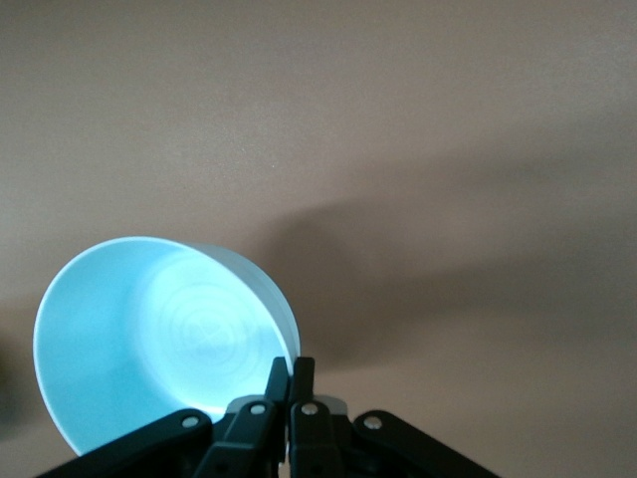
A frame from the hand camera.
From the viewpoint of this photo, the spot at pixel <182, 442> is 10 cm away.
Measured from the camera, the spot at pixel <106, 171> is 28 cm away.
The depth of the blue bowl located at <164, 338> is 20 cm.
The camera sees the spot at pixel <578, 303> at a depth of 25 cm.
The depth at the spot at pixel <160, 344> is 20 cm.
The picture puts the spot at pixel <32, 91> at a depth of 27 cm.
From the viewpoint, the spot at pixel <252, 201> is farther than the spot at pixel <224, 437> by approximately 16 cm.
